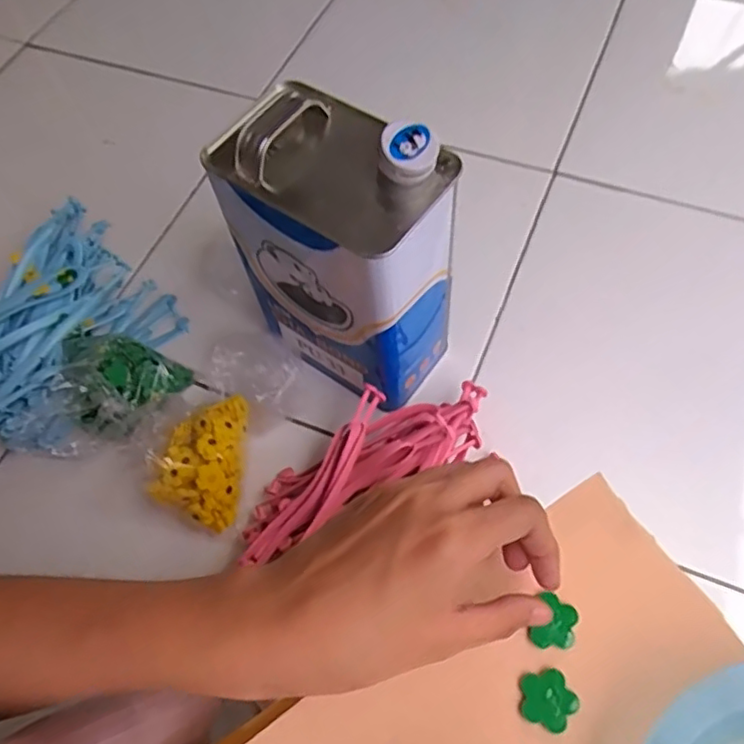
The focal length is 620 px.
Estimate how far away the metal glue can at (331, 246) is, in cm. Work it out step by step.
Endpoints: (331, 96), (331, 378)
Actual span: about 24.1 cm
Span in the image = 378 - 96 = 282 px
Distance from the camera = focal length * actual span / span in the image = 620 * 24.1 / 282 = 53.0 cm
